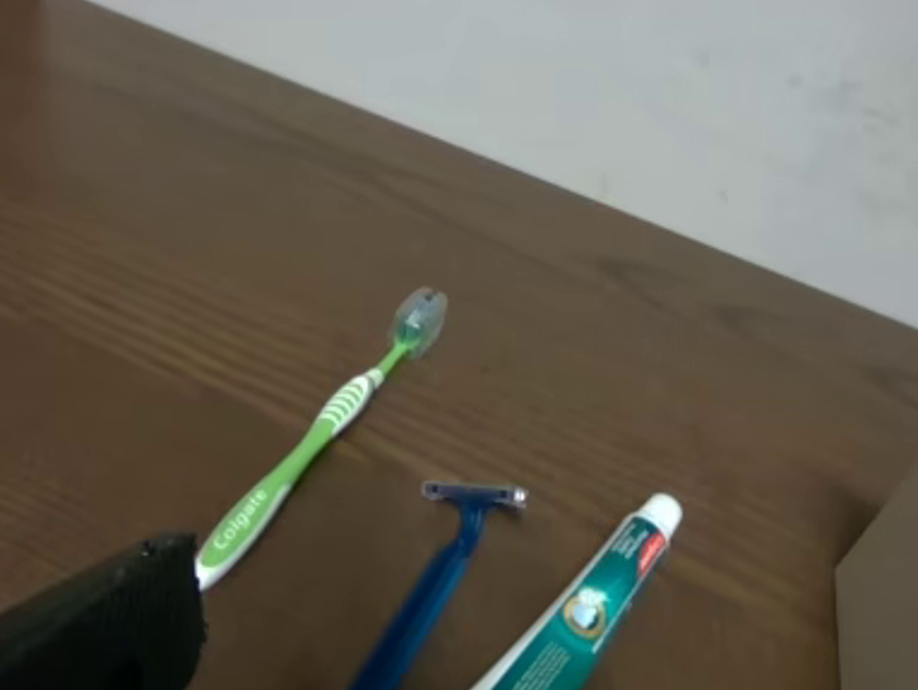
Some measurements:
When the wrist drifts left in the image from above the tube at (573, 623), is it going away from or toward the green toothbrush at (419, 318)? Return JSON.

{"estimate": "toward"}

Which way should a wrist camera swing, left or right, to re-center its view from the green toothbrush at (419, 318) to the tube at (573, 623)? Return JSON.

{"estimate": "right"}

